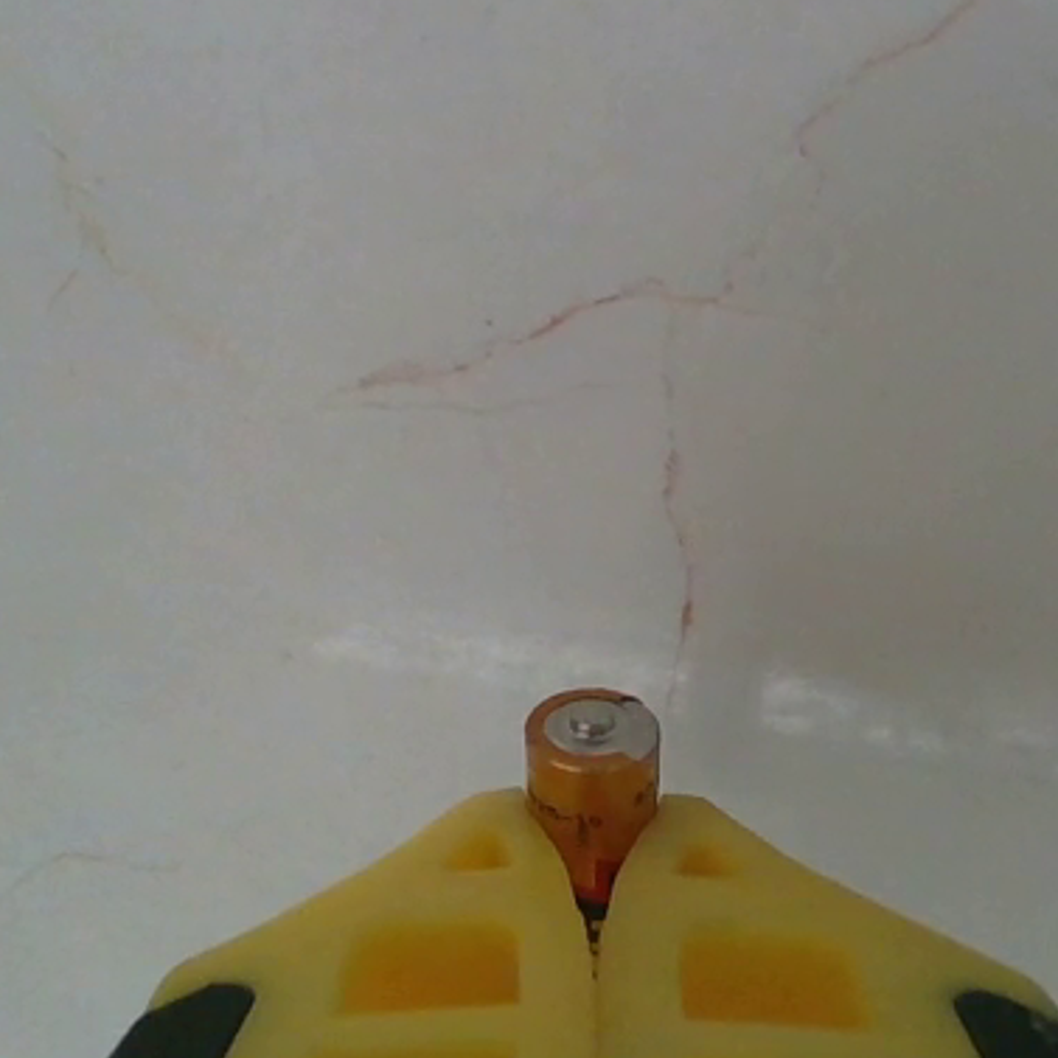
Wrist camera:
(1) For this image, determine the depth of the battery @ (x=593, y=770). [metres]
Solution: 0.08 m
